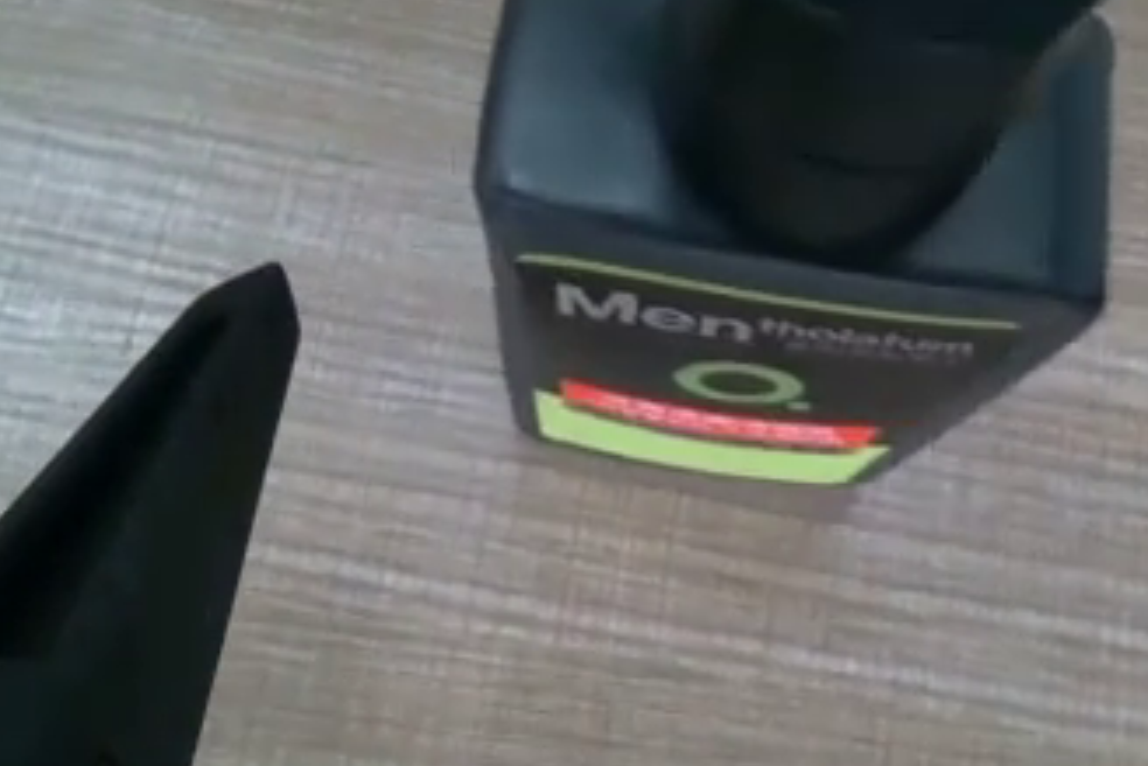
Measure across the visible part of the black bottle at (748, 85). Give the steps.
True size: about 6.1 cm
Opposite edges: (495, 57), (1108, 126)
Size in pixels = sqrt((1108 - 495)^2 + (126 - 57)^2) = 617 px
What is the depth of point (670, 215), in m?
0.106
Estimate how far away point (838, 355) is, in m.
0.127
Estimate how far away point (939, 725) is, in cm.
18.6
